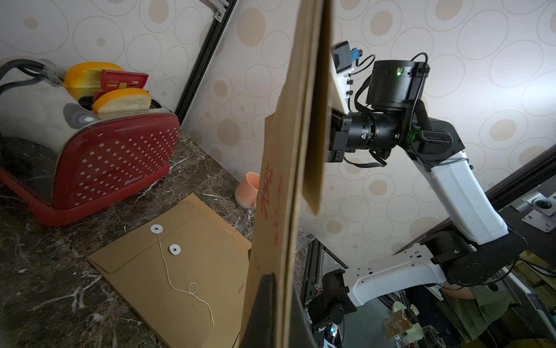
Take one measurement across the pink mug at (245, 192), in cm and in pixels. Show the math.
Real size ≈ 11.5 cm
Endpoints: (243, 207), (250, 172)
Size in pixels = √((250 − 243)² + (207 − 172)²) = 36 px
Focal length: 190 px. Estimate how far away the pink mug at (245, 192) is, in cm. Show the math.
Depth = focal length × real size ÷ size in pixels = 190 × 11.5 ÷ 36 = 60.7 cm
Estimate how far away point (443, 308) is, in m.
1.272
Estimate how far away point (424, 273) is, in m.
0.400
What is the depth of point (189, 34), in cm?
62.4
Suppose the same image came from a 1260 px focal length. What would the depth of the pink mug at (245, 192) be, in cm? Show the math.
Depth = focal length × real size ÷ size in pixels = 1260 × 11.5 ÷ 36 = 402.5 cm
